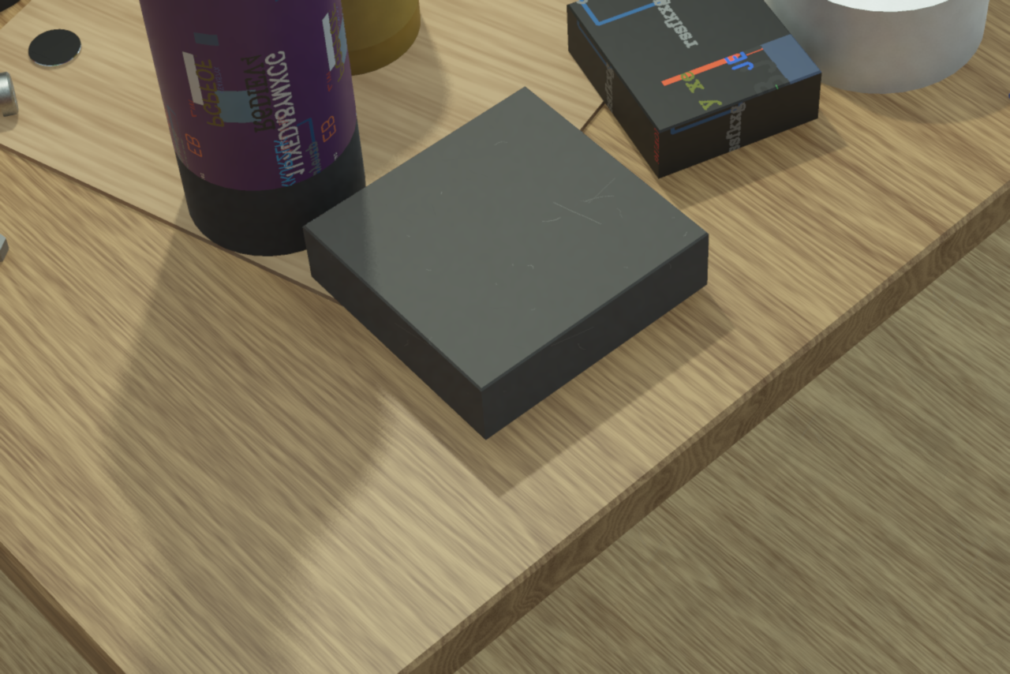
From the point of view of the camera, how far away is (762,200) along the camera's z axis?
936mm

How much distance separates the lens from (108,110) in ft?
3.23

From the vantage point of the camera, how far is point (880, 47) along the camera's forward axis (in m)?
0.95

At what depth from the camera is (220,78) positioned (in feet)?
2.78

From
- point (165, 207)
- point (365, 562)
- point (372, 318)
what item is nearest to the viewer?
point (365, 562)

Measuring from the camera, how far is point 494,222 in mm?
888

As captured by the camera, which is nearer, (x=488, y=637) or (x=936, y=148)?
(x=488, y=637)

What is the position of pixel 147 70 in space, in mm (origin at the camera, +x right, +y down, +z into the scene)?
(-159, -118, 998)

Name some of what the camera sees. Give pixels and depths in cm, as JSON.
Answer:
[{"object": "box", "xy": [693, 74], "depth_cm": 93.9}]

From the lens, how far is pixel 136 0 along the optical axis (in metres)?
1.03

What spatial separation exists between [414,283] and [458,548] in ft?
0.35

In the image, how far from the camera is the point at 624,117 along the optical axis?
0.95 metres

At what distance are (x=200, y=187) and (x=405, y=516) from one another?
0.17 metres

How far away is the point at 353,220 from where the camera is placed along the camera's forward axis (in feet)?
2.93

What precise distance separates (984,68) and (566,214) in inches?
8.49

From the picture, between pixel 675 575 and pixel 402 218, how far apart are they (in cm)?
94.6

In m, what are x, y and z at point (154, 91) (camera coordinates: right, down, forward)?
(-0.154, -0.108, 0.989)
